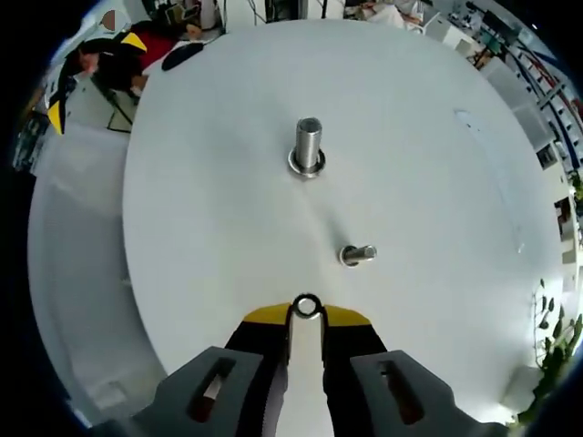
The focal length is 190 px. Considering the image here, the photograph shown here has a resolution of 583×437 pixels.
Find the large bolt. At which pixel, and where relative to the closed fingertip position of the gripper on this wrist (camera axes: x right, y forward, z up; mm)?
(307, 147), offset (3, 17, 121)

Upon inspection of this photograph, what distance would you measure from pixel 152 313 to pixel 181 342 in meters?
0.05

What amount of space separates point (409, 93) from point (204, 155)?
32.7cm

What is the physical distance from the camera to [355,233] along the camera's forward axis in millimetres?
177

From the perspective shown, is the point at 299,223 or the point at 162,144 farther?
the point at 162,144

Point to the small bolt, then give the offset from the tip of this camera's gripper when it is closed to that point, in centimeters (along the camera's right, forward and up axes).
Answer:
[357, 256], offset (3.9, 1.0, 3.7)

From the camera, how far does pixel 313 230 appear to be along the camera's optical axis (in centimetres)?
17.8

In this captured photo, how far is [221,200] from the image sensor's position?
184mm

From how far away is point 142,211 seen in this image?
0.18m

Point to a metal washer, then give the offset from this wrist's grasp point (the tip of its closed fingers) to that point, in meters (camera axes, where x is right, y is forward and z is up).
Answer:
[298,309], offset (-0.004, -0.002, 0.002)

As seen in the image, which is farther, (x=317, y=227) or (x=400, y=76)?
(x=400, y=76)

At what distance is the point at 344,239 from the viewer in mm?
176

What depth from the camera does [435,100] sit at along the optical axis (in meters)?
0.23

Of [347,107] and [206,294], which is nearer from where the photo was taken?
[206,294]

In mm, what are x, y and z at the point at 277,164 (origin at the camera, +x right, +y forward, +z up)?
(-22, 193, 60)

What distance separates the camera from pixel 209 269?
6.65 inches

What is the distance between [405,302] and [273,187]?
6.99 inches

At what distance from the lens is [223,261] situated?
171 millimetres

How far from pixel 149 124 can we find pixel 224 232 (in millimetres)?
246

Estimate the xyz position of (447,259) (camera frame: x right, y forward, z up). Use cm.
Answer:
(17.1, 17.1, -4.2)
